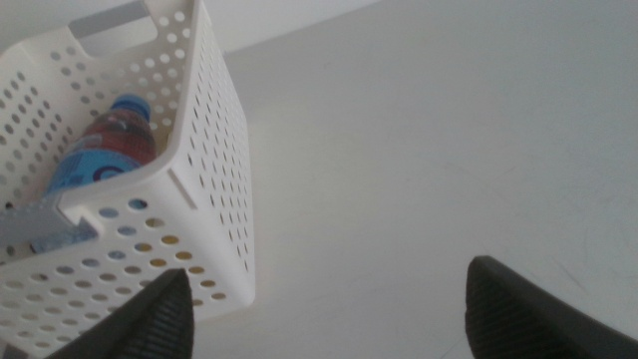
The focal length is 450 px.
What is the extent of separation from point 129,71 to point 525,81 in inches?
14.04

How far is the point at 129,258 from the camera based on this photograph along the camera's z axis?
0.828ft

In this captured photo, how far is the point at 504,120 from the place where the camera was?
1.200 ft

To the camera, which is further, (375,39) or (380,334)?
(375,39)

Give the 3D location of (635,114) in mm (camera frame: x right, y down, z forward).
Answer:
(233, -48, 333)

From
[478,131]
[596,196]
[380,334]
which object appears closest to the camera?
[380,334]

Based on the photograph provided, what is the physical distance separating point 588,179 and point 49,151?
17.13 inches

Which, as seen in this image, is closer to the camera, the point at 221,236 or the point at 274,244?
the point at 221,236

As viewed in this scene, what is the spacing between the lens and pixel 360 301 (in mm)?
279

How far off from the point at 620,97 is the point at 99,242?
1.242 feet

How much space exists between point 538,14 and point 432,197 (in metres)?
0.274

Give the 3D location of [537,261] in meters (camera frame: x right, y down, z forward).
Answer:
(0.129, 0.048, 0.267)

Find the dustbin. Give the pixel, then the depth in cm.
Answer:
[215,189], 27.5 cm

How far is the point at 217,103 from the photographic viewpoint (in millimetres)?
334

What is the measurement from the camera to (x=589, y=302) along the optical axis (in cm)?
24.1

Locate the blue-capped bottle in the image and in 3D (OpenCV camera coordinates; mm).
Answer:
[105, 159], at (-147, -14, 313)

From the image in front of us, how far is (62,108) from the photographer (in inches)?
17.06

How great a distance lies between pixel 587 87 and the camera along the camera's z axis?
14.47 inches

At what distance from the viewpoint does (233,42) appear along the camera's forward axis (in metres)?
0.597
